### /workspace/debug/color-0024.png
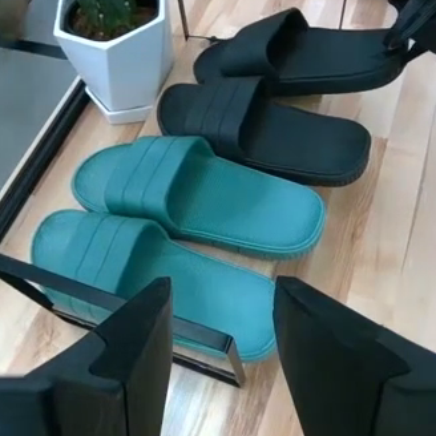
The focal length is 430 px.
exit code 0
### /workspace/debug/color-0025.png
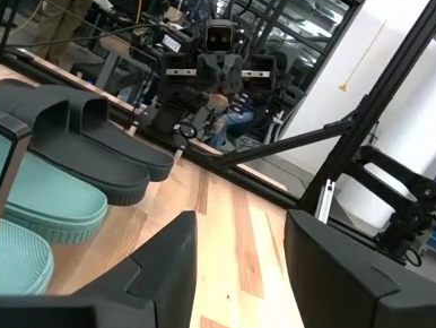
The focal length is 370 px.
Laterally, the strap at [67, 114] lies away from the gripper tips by 17.5 cm to the left.
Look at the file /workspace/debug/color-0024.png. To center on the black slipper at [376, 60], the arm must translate right.
